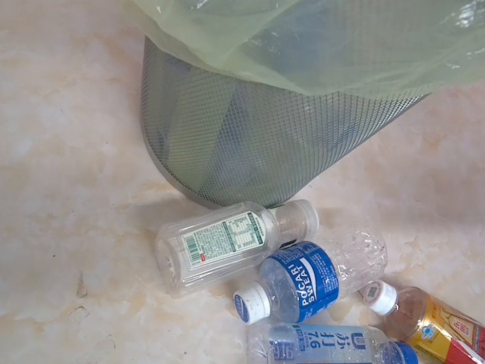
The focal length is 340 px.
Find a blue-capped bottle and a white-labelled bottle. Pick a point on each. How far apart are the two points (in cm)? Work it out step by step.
Blue-capped bottle: pixel (309, 274), depth ≈ 30.3 cm
White-labelled bottle: pixel (223, 242), depth ≈ 29.5 cm
Gap in the image plane ≈ 8.0 cm
Depth gap = 30.3 − 29.5 = 0.8 cm
Straight-line distance = √(gap in the image plane² + depth gap²) = √(8.0² + 0.8²) = 8.0 cm
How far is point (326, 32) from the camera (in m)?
0.14
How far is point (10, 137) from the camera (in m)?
0.33
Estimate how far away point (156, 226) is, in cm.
34.5
